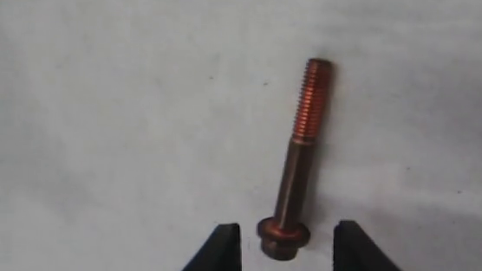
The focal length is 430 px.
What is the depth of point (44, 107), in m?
0.190
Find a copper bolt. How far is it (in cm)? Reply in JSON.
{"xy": [299, 152], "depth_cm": 14.5}
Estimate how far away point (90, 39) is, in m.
0.172
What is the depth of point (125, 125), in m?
0.178
